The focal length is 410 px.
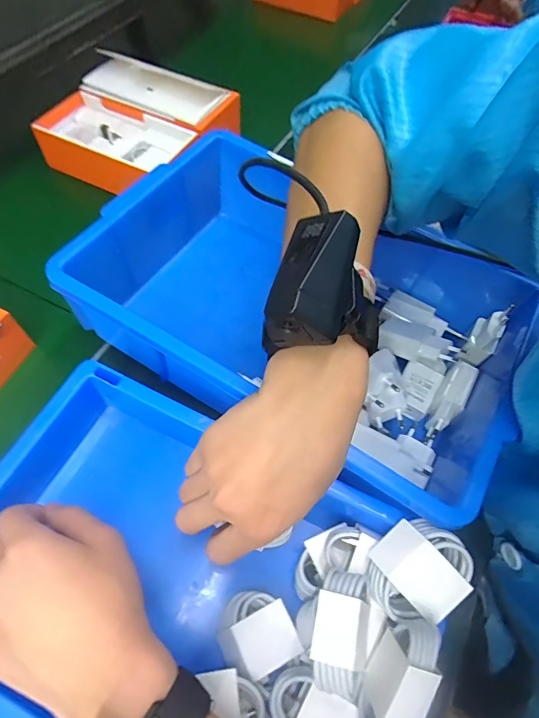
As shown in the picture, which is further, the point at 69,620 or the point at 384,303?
the point at 384,303

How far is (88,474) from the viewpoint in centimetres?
33.6

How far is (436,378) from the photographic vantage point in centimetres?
39.3

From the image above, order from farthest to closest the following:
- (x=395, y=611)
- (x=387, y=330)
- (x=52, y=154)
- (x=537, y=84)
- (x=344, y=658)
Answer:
(x=52, y=154) > (x=387, y=330) > (x=395, y=611) > (x=344, y=658) > (x=537, y=84)

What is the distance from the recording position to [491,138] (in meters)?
0.212

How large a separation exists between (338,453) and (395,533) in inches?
3.52

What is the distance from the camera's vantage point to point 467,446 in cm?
35.8

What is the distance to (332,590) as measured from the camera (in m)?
0.238

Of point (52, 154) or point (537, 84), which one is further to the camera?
point (52, 154)

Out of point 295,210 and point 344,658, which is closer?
point 344,658

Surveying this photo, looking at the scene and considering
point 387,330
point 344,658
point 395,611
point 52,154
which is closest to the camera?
point 344,658

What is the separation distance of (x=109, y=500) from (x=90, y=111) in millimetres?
503

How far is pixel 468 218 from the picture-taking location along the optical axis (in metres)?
0.253

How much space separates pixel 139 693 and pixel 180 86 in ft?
2.030

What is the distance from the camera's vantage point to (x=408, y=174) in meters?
0.258

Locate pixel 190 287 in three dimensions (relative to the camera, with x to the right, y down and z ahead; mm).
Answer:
(-87, -78, 455)

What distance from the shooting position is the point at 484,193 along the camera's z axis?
0.759 ft

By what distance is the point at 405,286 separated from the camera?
17.03 inches

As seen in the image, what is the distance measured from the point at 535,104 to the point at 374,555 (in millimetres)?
261

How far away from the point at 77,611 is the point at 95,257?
269 millimetres

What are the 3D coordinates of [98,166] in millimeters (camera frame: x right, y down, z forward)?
(-206, -230, 505)

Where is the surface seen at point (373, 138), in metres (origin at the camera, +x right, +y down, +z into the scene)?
(0.065, -0.138, 0.268)
